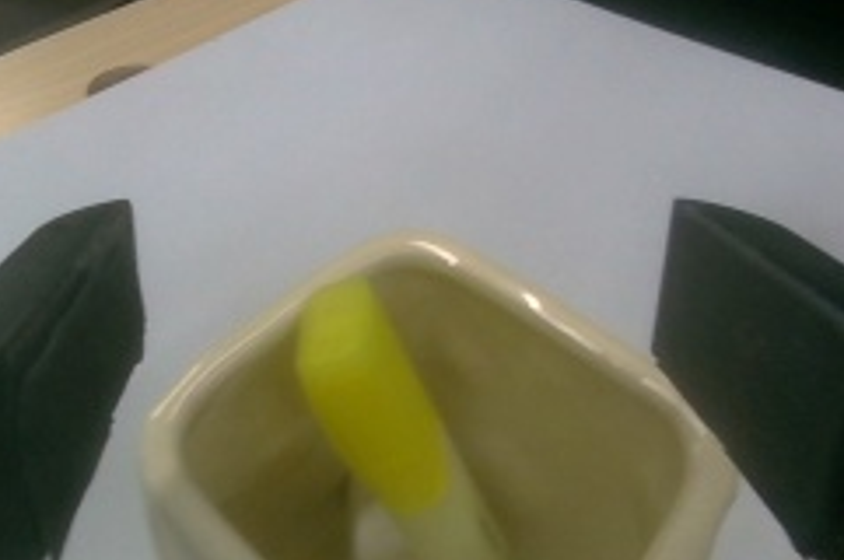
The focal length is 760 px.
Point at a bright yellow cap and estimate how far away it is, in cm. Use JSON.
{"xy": [358, 379], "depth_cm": 13.0}
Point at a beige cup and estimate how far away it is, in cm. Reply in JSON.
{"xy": [597, 463], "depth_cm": 15.5}
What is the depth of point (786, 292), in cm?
7.4
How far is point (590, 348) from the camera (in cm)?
14.2
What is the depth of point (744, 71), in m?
0.436
